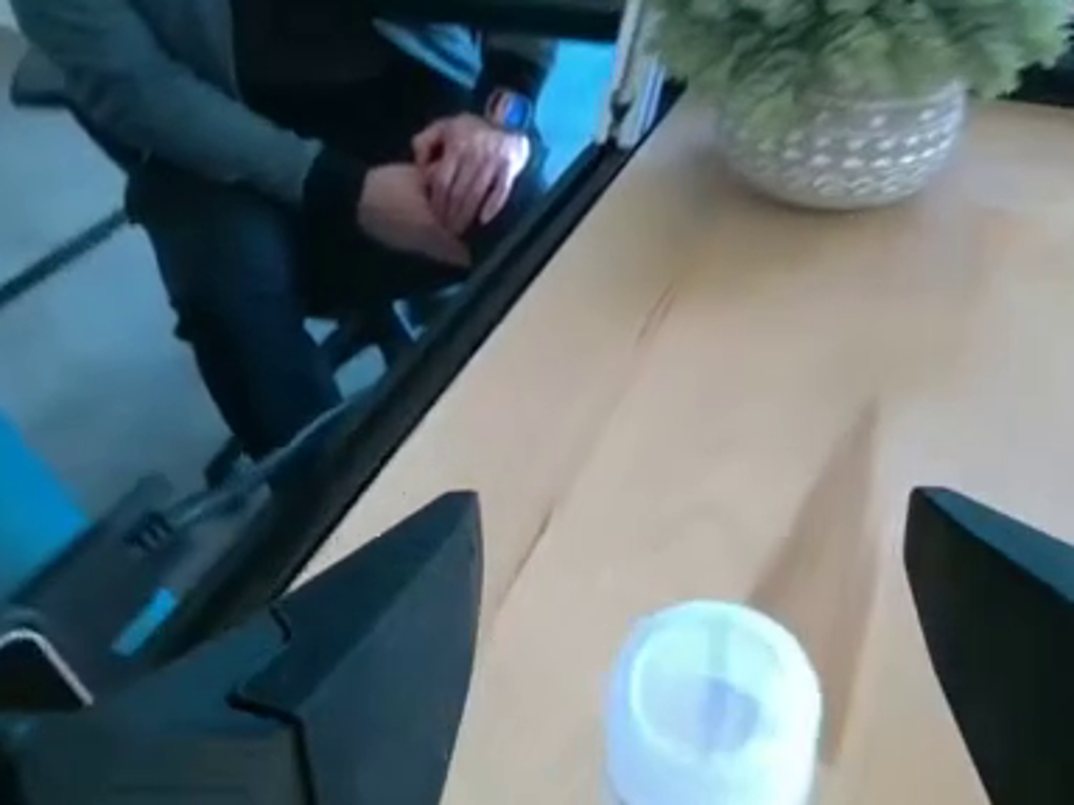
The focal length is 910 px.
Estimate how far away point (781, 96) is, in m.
0.286
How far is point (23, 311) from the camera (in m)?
1.746
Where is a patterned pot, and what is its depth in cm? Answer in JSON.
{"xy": [862, 155], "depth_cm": 31.7}
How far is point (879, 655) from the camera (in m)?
0.205
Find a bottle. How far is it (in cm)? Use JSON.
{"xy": [711, 714], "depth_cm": 13.0}
